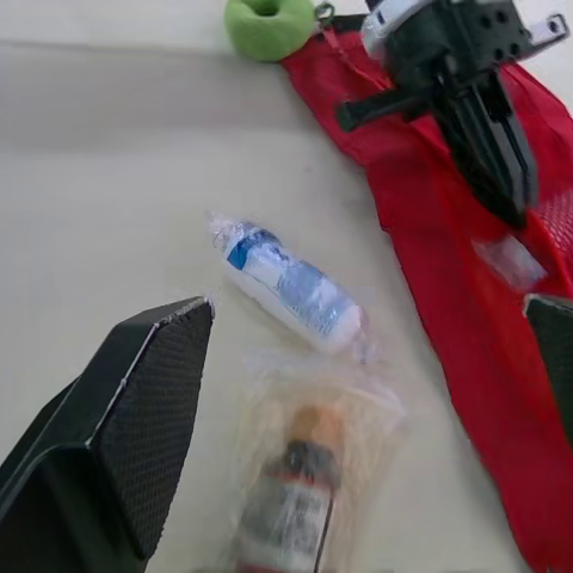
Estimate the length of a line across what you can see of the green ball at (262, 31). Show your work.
True span ≈ 5.5 cm
Endpoints: (226, 31), (313, 31)
Apparent span = 313 - 226 = 87 px
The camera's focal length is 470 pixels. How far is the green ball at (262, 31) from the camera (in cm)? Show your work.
Distance = focal length × true span / apparent span = 470 × 5.5 / 87 = 29.7 cm
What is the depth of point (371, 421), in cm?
18.8
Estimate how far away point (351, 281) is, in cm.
22.4
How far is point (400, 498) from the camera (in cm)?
17.7
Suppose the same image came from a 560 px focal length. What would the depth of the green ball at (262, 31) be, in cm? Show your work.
Distance = focal length × true span / apparent span = 560 × 5.5 / 87 = 35.4 cm
